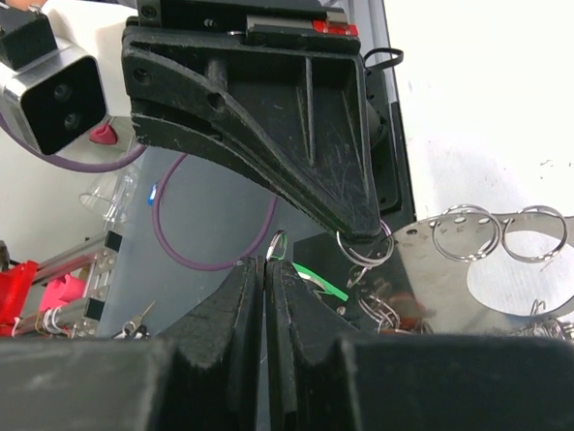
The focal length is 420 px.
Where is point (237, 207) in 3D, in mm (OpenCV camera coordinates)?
(-66, -10, 557)

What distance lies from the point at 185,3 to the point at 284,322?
14.3cm

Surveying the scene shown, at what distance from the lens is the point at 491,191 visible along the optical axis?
1.155 ft

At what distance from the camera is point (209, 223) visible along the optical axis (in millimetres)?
582

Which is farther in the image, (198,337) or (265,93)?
(265,93)

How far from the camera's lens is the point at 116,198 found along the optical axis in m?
0.774

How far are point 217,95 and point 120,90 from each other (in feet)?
0.209

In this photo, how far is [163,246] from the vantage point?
62.3cm

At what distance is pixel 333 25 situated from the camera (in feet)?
0.600

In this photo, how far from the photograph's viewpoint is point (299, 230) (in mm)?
469

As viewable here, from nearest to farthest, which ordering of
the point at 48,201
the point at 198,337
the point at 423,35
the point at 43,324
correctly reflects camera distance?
1. the point at 198,337
2. the point at 423,35
3. the point at 43,324
4. the point at 48,201

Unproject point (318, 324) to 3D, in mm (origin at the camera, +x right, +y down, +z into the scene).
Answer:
(6, 22, 85)

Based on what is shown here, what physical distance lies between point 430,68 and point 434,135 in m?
0.092

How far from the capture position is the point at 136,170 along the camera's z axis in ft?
2.649

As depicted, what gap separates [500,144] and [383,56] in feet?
0.660

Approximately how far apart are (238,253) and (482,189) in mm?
281

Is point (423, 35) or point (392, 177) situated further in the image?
point (423, 35)

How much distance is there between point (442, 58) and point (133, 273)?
52.1cm

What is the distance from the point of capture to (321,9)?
0.605ft

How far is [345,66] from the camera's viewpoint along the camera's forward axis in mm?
186

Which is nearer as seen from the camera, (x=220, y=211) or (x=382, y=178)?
(x=382, y=178)

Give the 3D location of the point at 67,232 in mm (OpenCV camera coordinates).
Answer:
(-1152, 91, 2155)

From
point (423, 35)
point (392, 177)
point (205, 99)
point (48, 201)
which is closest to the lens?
point (205, 99)
